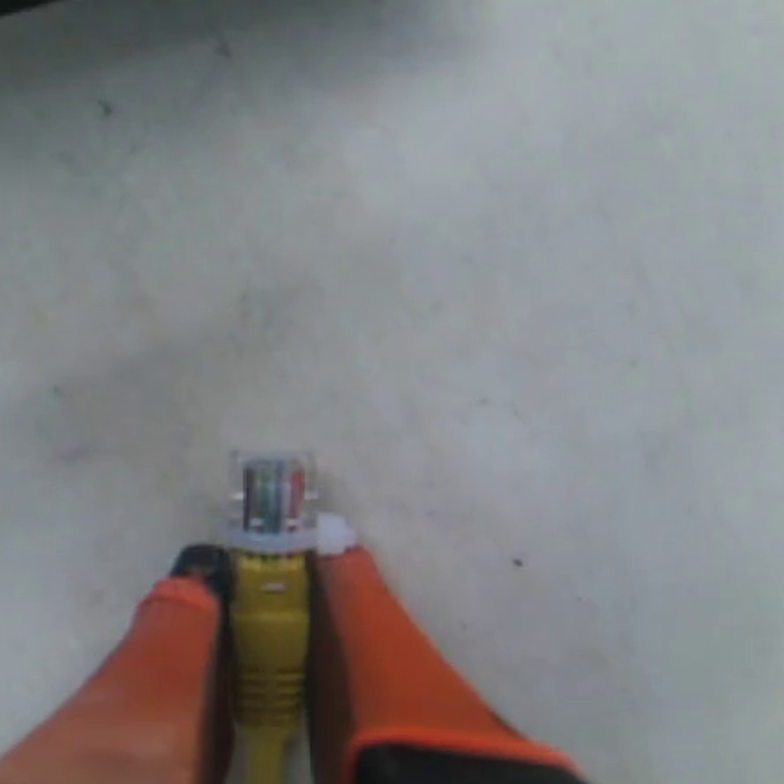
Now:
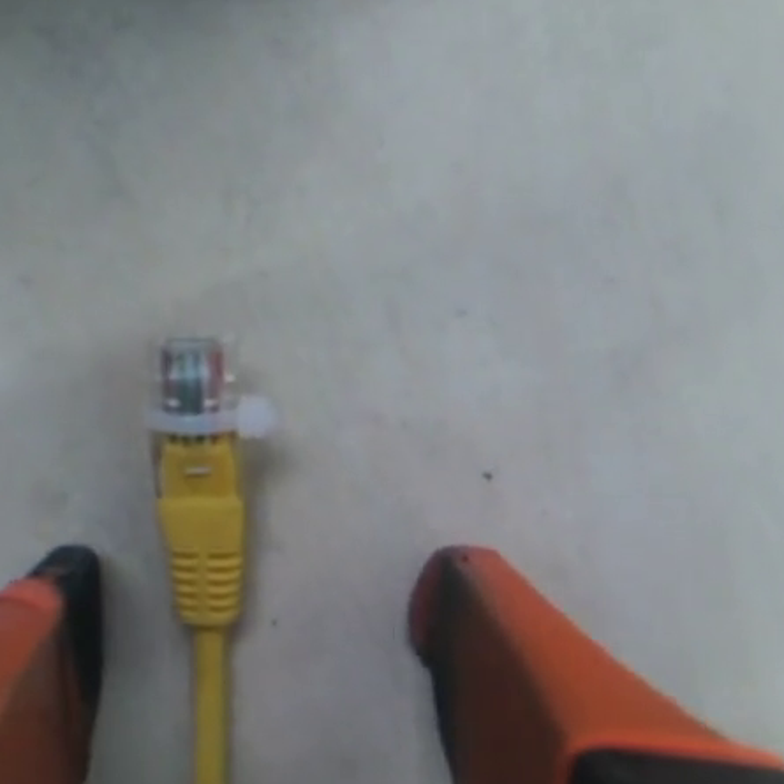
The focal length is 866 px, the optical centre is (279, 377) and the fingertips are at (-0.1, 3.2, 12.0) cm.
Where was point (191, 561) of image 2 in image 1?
[260, 676]
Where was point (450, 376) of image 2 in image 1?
[476, 464]
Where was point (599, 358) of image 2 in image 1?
[625, 441]
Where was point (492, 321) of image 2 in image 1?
[518, 409]
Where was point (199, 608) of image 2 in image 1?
[264, 723]
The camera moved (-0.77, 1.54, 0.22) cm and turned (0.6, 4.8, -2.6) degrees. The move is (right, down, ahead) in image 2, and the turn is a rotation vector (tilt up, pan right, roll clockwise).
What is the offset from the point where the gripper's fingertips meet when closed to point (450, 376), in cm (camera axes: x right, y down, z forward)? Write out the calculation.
In image 1: (476, 464)
Lens distortion: small
With the camera's turn undone = (476, 464) rotated by (-0.6, -4.8, 2.6) degrees = (397, 479)
Shift in y = 479 − 376 = 103 px
Pixels from centre = 479 − 377 = 102 px
Depth = (focal length × move down − pixels from centre × move ahead) ÷ shift = (866 × 1.54 − 102 × 0.22) ÷ 103 = (1333.64 − 22.44) ÷ 103 = 1311.2 ÷ 103 = 12.7 cm
Right of the camera = (x − centre x) × depth ÷ focal length = (450 − 279) × 12.7 ÷ 866 = 2.5 cm
Down from the camera = (y − centre y) × depth ÷ focal length = (376 − 377) × 12.7 ÷ 866 = 0.0 cm
From the fingertips = (right, down, depth) − fingertips = (2.5, 0.0, 12.7) − (-0.1, 3.2, 12.0) = (2.6, -3.2, 0.7) cm
Would the fingertips close on that exact spot? no
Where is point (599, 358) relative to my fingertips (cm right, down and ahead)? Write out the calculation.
In image 1: (625, 441)
Lens distortion: small
With the camera's turn undone = (625, 441) rotated by (-0.6, -4.8, 2.6) degrees = (540, 462)
Shift in y = 462 − 358 = 104 px
Pixels from centre = 462 − 377 = 85 px
Depth = (focal length × move down − pixels from centre × move ahead) ÷ shift = (866 × 1.54 − 85 × 0.22) ÷ 104 = (1333.64 − 18.7) ÷ 104 = 1314.94 ÷ 104 = 12.6 cm
Right of the camera = (x − centre x) × depth ÷ focal length = (599 − 279) × 12.6 ÷ 866 = 4.7 cm
Down from the camera = (y − centre y) × depth ÷ focal length = (358 − 377) × 12.6 ÷ 866 = -0.3 cm
From the fingertips = (right, down, depth) − fingertips = (4.7, -0.3, 12.6) − (-0.1, 3.2, 12.0) = (4.8, -3.5, 0.6) cm
Would the fingertips close on that exact spot? no
